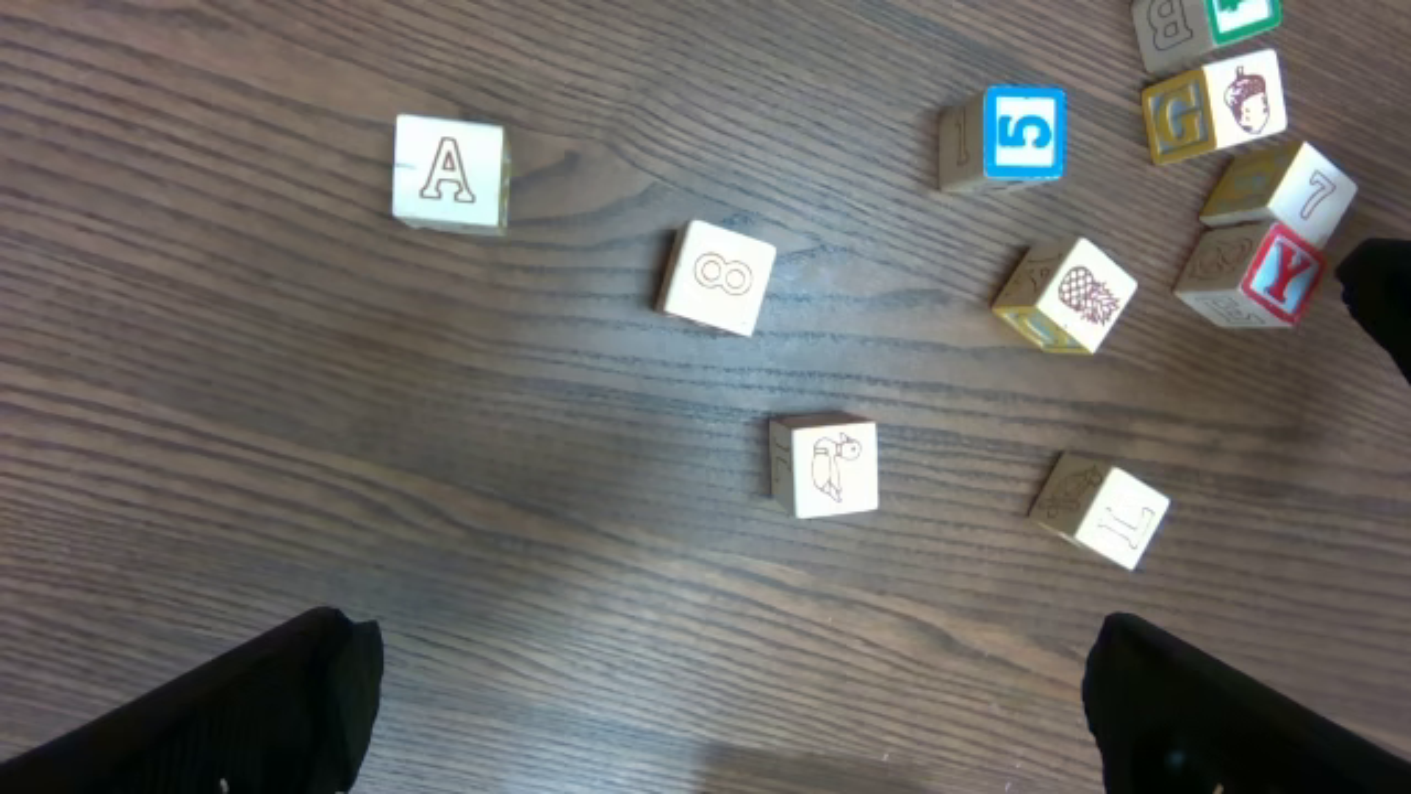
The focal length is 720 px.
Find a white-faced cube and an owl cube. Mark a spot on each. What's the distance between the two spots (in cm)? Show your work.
White-faced cube: pixel (453, 153), depth ~ 20.8 cm
Owl cube: pixel (825, 442), depth ~ 23.8 cm
Offset in the image plane ~ 14.2 cm
Depth offset = 23.8 - 20.8 = 3.0 cm
Total distance = sqrt(offset in the image plane**2 + depth offset**2) = sqrt(14.2**2 + 3.0**2) = 14.5 cm
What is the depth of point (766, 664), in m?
0.27
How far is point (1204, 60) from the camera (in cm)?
27.9
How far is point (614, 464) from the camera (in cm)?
25.6
